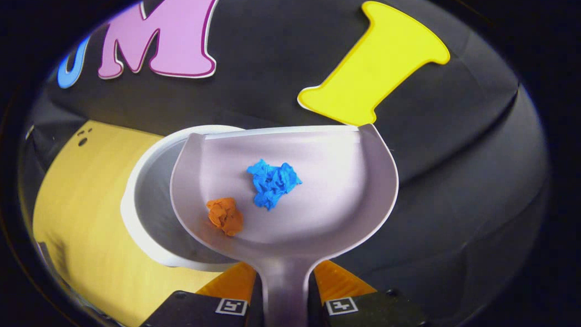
Question: How far is the spot at (372, 66) from the crumpled blue scrap located at (273, 184)? In inches, please.
Answer: around 11.2 inches

Question: Looking at this photo, what's the depth of the crumpled blue scrap located at (273, 184)? In inches, please.
Answer: around 6.3 inches

Question: Tell me the distance from the viewpoint to the smaller orange scrap located at (225, 216). In inches, please.
Answer: around 5.7 inches

Question: Can you tell how far the spot at (310, 284) is from the camera? In inches, please.
Answer: around 3.2 inches

